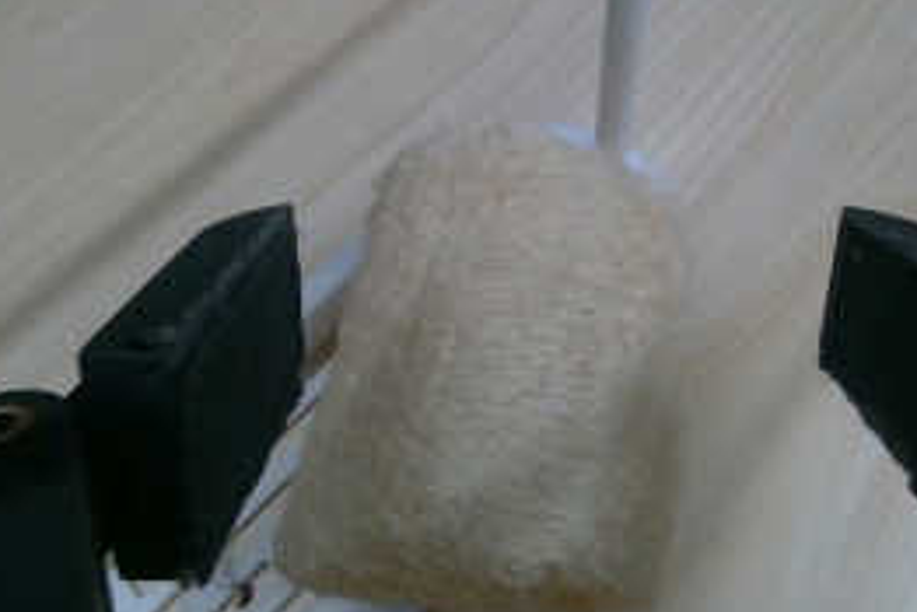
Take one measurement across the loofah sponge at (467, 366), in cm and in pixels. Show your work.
Real size ≈ 5.4 cm
Edges: (340, 348), (676, 397)
Size in pixels = sqrt((676 - 340)^2 + (397 - 348)^2) = 340 px
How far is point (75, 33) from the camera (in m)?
0.239
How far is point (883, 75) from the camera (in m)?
0.217
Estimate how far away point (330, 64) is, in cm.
22.8
